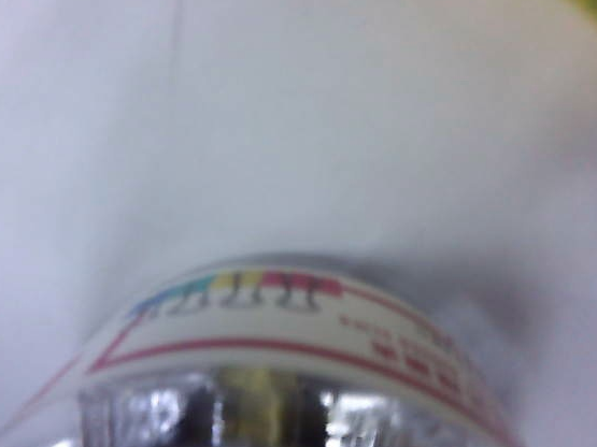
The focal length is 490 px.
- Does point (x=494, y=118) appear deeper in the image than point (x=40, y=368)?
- No
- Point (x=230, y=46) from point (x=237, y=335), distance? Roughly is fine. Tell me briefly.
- About 2 inches apart.
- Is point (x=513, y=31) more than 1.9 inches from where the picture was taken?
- Yes
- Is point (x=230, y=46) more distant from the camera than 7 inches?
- No
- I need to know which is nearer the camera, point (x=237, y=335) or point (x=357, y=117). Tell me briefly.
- Point (x=237, y=335) is in front.
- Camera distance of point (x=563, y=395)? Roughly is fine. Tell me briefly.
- 4 inches from the camera.
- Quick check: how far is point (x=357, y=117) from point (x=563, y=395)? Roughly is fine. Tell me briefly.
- I'd say 3 inches.
